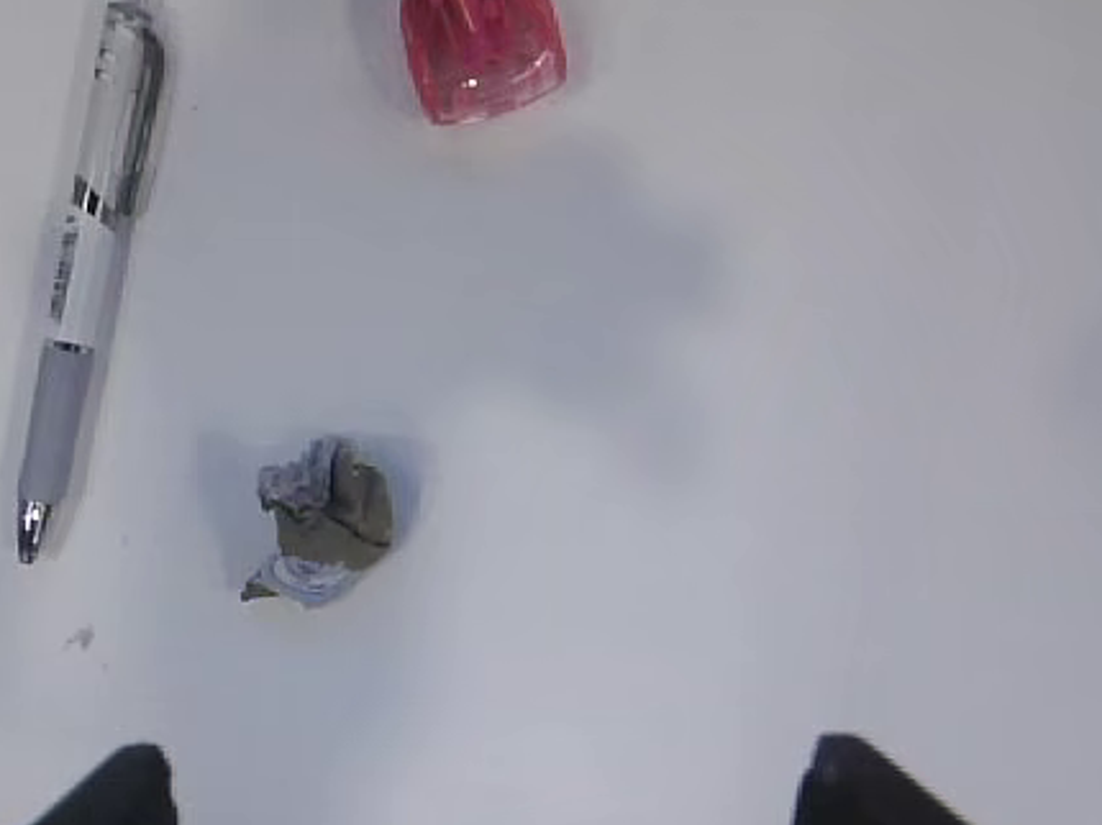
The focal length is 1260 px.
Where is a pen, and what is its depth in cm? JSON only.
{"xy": [85, 280], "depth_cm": 31.1}
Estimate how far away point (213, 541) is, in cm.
32.3
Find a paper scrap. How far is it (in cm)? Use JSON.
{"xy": [326, 521], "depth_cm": 29.7}
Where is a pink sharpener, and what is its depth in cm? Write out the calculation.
Position in the image: (485, 29)
Endpoints: (401, 35), (562, 35)
Apparent span = 562 - 401 = 161 px
True span ≈ 3.9 cm
Distance = focal length * true span / apparent span = 1260 * 3.9 / 161 = 30.5 cm
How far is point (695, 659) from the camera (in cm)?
32.2
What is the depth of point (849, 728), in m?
0.323
